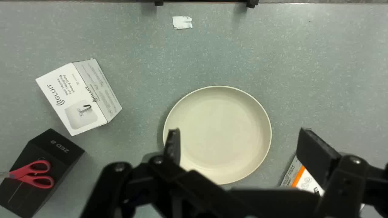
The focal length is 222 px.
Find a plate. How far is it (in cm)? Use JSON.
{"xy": [224, 126], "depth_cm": 54.4}
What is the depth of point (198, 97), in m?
0.520
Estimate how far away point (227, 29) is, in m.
0.479
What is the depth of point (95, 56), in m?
0.501
